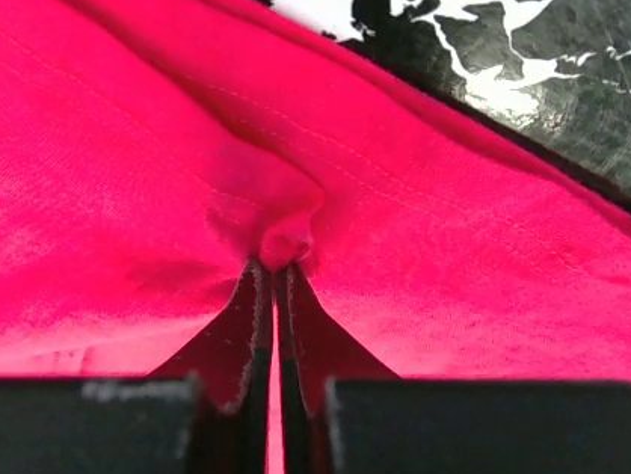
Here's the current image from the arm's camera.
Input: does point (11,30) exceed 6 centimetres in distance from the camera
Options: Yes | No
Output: Yes
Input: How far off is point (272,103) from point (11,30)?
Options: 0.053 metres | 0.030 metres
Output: 0.053 metres
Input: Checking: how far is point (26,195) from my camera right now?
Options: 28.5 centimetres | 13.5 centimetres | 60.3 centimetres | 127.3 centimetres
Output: 13.5 centimetres
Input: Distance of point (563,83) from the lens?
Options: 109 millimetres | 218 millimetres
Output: 109 millimetres
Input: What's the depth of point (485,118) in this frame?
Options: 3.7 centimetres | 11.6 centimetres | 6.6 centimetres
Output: 11.6 centimetres
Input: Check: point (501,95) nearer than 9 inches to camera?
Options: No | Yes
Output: Yes
